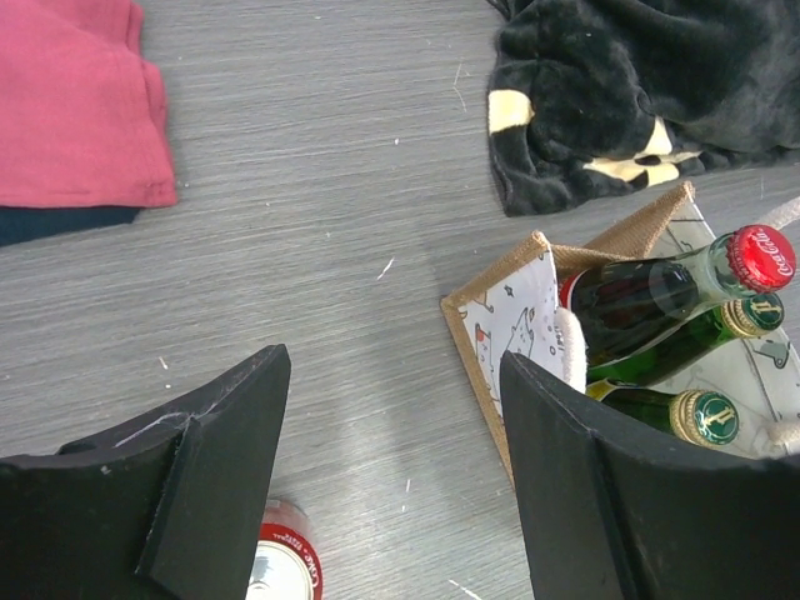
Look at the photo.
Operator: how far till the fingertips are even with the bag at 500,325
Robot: 5 in
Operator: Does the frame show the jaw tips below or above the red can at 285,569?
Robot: above
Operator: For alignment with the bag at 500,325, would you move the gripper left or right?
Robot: right
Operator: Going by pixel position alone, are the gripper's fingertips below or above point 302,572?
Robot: above
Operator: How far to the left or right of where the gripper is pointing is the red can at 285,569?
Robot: left 2 in
